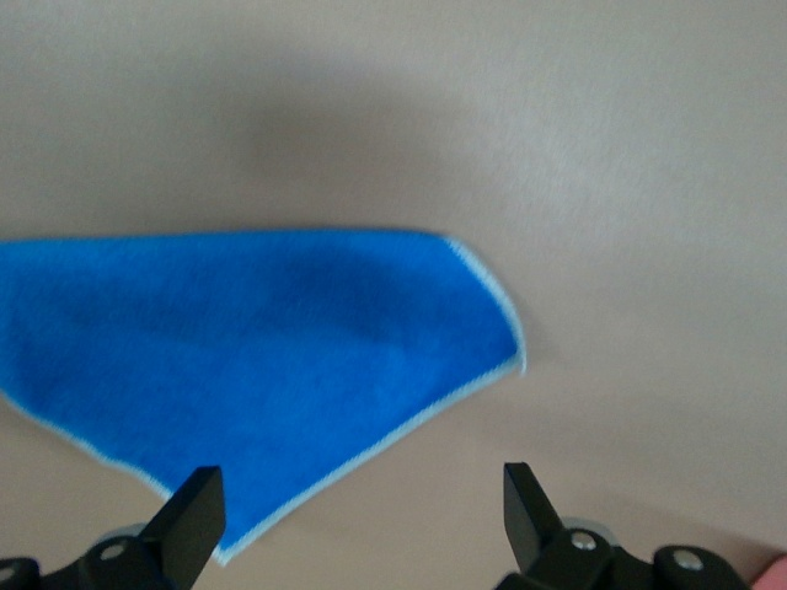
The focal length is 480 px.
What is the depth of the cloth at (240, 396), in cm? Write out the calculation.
Real span ≈ 26.2 cm
Endpoints: (16, 406), (479, 387)
Span in the image = √((479 − 16)² + (406 − 387)²) = 463 px
Distance = focal length × real span / span in the image = 480 × 26.2 / 463 = 27.2 cm
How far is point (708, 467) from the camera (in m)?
0.274
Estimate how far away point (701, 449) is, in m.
0.270
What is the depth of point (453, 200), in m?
0.231
